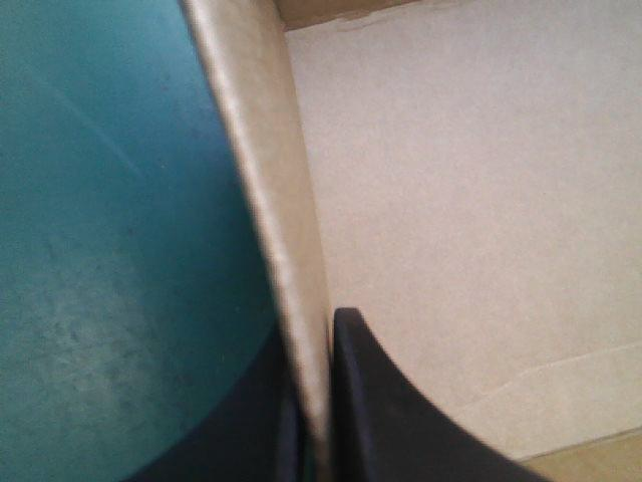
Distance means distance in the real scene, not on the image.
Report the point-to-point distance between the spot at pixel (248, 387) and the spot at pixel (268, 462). I get 2.2 cm.
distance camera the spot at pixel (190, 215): Approximately 16.0 cm.
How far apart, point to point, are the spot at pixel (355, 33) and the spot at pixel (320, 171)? About 4.4 cm apart.
